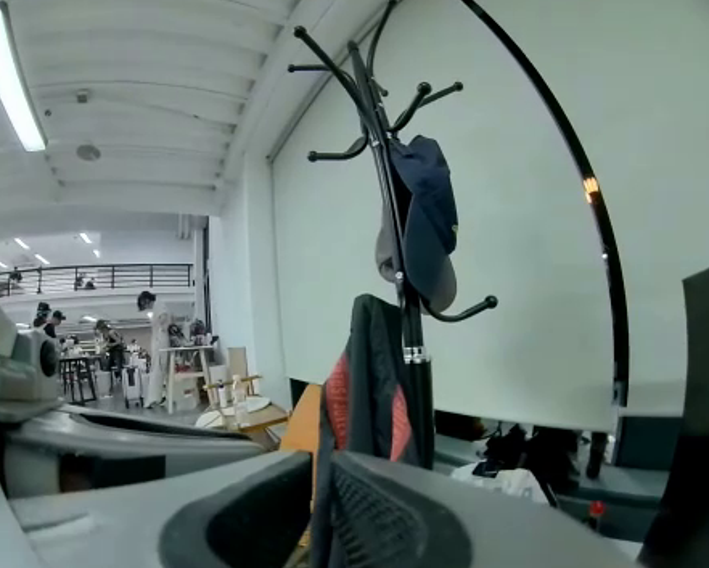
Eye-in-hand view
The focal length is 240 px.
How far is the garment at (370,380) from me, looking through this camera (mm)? 237 mm
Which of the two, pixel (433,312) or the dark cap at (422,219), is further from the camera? Pixel (433,312)
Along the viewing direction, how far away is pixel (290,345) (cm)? 160.6 cm
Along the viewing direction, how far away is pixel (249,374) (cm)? 174.7 cm
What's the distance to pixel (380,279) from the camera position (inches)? 38.3 in
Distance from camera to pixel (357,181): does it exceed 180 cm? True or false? False
